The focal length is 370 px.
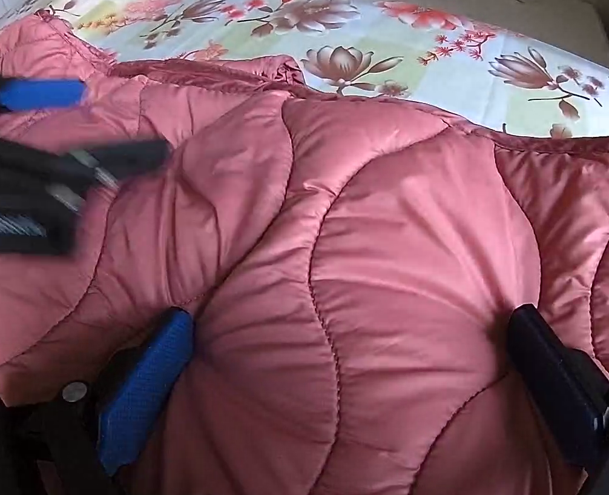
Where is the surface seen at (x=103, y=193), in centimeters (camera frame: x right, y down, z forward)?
(-7.8, -1.8, 12.7)

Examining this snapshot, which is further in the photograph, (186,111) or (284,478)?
(186,111)

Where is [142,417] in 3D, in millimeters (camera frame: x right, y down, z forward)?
(-41, 42, 79)

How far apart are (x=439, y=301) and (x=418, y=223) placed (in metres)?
0.025

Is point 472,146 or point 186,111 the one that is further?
point 186,111

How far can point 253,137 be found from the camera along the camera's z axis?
135mm

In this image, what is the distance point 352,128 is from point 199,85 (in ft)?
0.315

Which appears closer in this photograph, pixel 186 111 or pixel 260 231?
pixel 260 231

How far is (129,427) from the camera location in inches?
2.85

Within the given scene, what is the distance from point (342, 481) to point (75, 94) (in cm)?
23.3

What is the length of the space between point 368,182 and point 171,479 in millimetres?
108

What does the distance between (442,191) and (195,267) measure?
0.275 ft

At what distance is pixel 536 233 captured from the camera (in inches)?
4.36

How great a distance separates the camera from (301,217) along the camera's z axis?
0.115 meters

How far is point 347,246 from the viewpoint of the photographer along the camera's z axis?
108mm

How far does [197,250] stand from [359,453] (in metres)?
0.078

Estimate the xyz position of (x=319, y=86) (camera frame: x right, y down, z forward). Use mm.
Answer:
(8, -100, 218)

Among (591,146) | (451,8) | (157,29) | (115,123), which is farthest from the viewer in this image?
(451,8)

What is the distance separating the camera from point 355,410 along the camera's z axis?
8.6 centimetres

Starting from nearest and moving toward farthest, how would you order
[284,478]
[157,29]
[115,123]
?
[284,478]
[115,123]
[157,29]

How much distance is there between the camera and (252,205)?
0.400ft

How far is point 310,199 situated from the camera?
0.118 meters

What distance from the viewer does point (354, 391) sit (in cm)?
8.8
